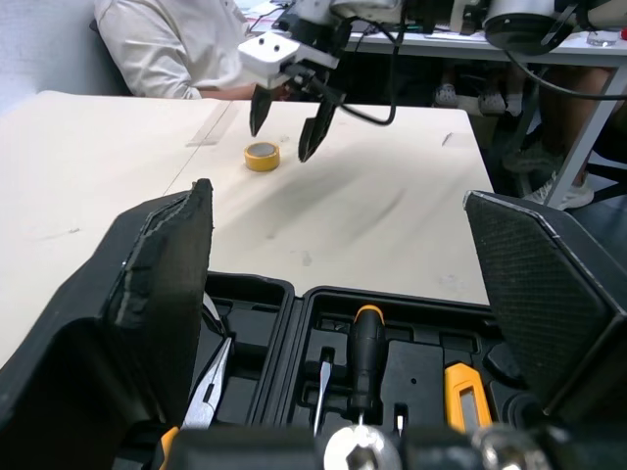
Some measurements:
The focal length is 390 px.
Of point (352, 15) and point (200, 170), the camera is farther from point (200, 170).
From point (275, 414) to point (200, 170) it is 38 centimeters.
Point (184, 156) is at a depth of 57 centimeters.
